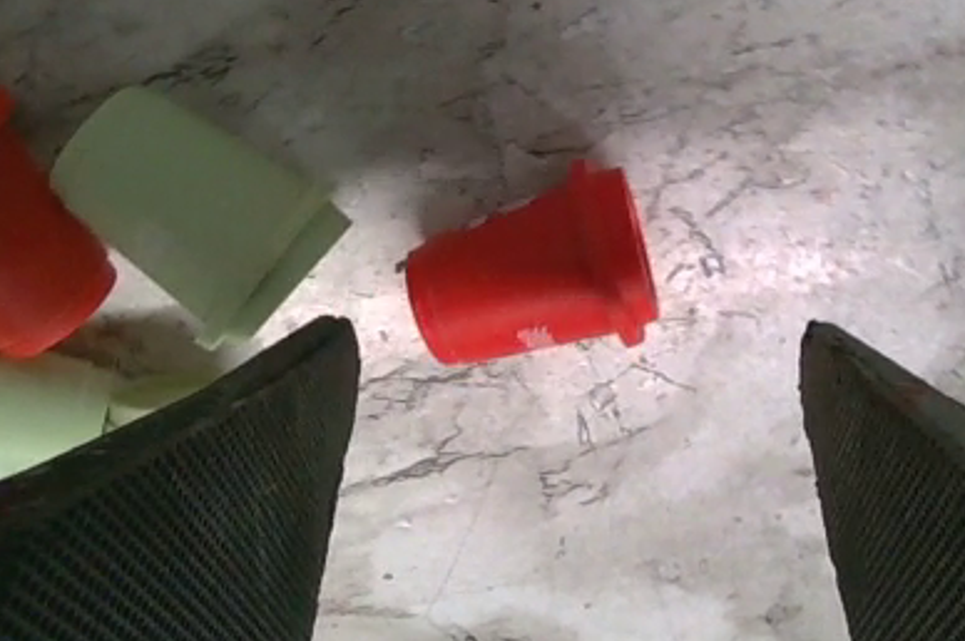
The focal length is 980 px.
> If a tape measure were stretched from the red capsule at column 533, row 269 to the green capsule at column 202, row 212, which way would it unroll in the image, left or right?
left
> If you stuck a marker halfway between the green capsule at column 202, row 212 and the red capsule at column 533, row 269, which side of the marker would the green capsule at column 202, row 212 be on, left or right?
left
